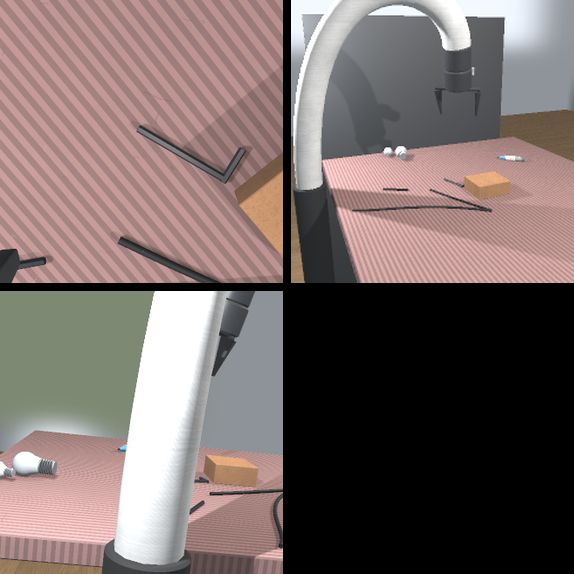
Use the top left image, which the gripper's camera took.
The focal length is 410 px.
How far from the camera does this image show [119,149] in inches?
12.72

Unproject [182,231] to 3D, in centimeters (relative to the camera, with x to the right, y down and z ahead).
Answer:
(3.3, 7.2, 32.6)

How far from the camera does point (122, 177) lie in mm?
326

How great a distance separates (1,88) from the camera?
0.328 meters

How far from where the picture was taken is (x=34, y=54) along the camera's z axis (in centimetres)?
32.1

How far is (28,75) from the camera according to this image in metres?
0.324

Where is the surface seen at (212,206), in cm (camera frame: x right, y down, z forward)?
(5.6, 5.1, 32.0)

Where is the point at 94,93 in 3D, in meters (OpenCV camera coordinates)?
(-0.035, -0.036, 0.319)

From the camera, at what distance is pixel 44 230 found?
0.341m

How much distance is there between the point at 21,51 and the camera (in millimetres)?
322

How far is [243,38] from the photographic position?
0.298m

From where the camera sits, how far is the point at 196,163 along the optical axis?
0.311m
